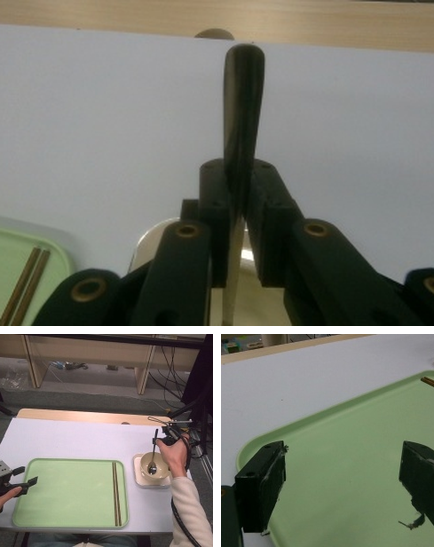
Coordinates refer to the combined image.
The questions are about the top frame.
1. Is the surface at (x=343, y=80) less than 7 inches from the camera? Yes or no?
No
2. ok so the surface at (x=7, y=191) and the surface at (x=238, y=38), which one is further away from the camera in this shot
surface at (x=238, y=38)
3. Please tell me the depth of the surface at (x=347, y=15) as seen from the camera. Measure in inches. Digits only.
11.8
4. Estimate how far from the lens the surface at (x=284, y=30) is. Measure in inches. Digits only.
11.8
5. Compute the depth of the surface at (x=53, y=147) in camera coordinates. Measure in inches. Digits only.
10.2
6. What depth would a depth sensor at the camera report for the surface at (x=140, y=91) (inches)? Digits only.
10.9
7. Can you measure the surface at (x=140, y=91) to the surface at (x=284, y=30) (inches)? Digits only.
6.2
